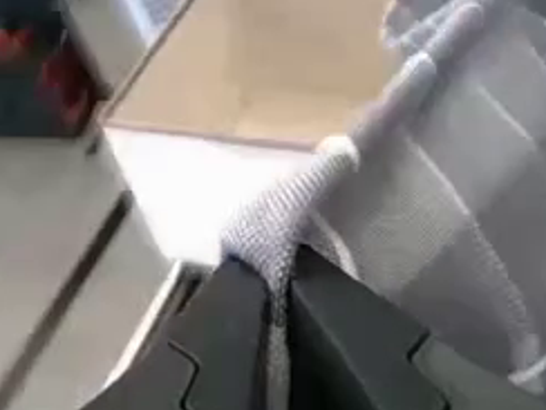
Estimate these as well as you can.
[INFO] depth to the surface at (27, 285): 213 cm
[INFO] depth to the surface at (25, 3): 231 cm
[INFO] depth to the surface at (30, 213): 237 cm
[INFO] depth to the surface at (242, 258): 10 cm
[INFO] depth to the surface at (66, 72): 247 cm
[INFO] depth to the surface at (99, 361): 188 cm
